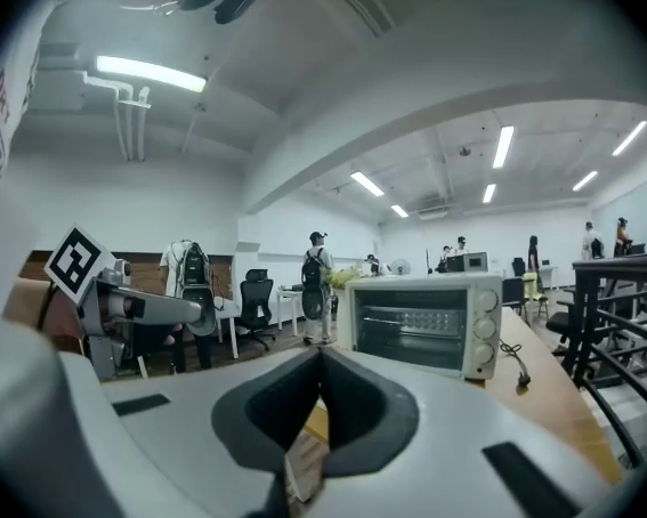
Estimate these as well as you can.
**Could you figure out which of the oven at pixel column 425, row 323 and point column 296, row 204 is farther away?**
Point column 296, row 204 is farther.

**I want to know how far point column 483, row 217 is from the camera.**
401.5 cm or so.

